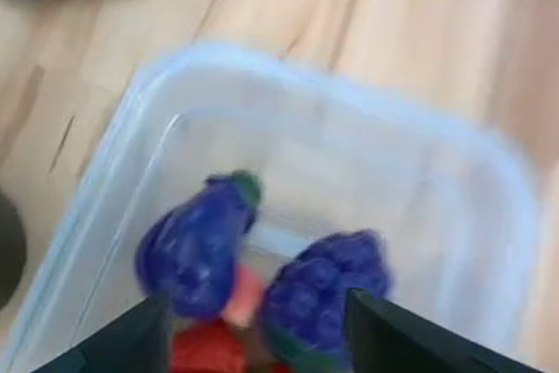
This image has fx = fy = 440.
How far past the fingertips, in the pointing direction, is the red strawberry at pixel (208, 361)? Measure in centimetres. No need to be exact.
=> ~4 centimeters.
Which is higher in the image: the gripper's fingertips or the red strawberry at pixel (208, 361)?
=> The gripper's fingertips are higher in the image.
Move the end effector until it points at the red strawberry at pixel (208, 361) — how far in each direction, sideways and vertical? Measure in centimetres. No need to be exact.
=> 1 centimeter left, 5 centimeters down.
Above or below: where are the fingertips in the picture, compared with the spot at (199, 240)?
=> The fingertips appear below the spot at (199, 240) in the picture.
